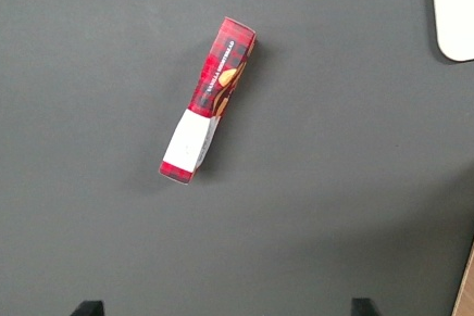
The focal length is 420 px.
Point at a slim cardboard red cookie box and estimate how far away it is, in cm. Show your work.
Pixel: (209, 101)
Opposite edges: (173, 179), (242, 25)
Size in the image = sqrt((242 - 173)^2 + (179 - 25)^2) = 169 px
Physical size ≈ 22.0 cm
Depth = focal length * physical size / size in the image = 420 * 22.0 / 169 = 54.7 cm
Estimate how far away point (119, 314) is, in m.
0.683
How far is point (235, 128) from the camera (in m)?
0.628
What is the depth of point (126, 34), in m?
0.600
